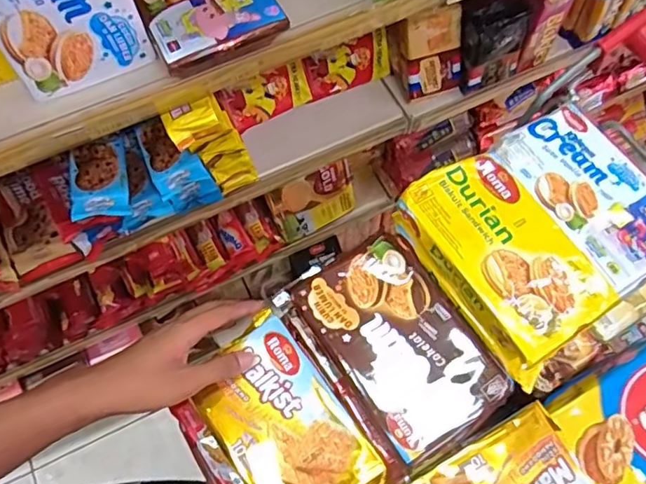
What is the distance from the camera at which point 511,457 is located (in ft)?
1.63

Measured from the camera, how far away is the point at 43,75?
1.694ft

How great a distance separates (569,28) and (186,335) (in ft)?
2.52

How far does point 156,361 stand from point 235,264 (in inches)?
20.28

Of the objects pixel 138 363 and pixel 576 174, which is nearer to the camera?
pixel 138 363

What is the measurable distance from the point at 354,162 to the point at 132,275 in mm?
435

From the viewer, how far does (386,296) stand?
0.53 m

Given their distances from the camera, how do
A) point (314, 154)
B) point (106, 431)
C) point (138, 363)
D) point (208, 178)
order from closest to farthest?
point (138, 363) < point (208, 178) < point (314, 154) < point (106, 431)

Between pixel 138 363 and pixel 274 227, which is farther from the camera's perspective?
pixel 274 227

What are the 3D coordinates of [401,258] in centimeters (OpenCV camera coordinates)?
(7.8, 1.6, 54.5)

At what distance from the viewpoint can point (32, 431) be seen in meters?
0.40

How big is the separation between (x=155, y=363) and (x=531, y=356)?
0.32 m

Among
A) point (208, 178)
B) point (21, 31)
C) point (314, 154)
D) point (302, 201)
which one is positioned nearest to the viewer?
point (21, 31)

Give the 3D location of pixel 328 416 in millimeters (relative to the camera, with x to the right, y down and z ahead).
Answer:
(5, 151, 478)

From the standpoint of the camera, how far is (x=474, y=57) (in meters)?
0.79

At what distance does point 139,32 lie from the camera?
52.8 cm

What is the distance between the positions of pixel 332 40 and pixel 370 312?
0.28 metres

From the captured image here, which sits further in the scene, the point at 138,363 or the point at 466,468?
the point at 466,468

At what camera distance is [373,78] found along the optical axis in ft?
2.82

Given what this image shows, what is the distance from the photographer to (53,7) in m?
0.47

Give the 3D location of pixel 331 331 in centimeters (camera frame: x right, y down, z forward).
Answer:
(0.8, 8.4, 51.6)

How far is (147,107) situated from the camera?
0.54 metres

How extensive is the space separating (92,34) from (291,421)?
1.284 ft
